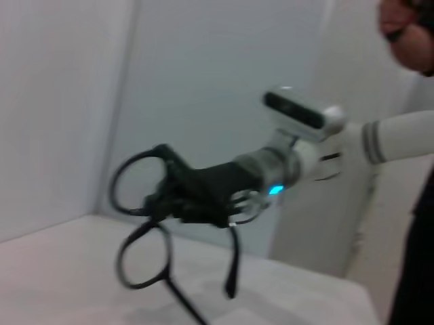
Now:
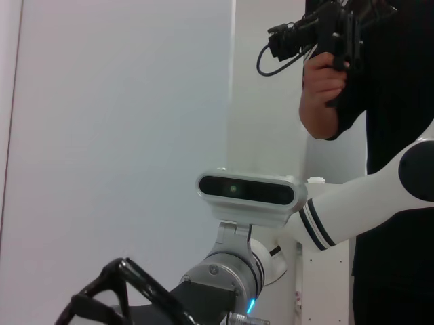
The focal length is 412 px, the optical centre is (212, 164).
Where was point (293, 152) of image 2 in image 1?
[385, 97]
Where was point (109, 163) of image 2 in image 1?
[201, 79]
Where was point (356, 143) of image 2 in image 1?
out of view
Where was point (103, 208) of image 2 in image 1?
[192, 117]
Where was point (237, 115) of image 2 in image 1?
[333, 51]
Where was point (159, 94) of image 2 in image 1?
[252, 20]
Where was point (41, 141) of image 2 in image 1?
[149, 53]
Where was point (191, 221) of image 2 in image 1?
[264, 139]
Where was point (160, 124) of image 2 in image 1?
[250, 49]
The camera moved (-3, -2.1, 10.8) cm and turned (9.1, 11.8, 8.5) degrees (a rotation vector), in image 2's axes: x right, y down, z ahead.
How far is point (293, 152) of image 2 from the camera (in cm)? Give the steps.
Match in image 1: (385, 97)
Lens distortion: small
Without the rotation = (385, 97) rotated by (-9.1, -11.8, -8.5) degrees = (284, 148)
Shift in x = 284 − 293 = -9 px, too small to triangulate
Depth by eye ≈ 200.3 cm
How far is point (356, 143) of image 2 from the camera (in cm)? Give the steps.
Match in image 1: out of view, so can't triangulate
Depth by eye ≈ 259.4 cm
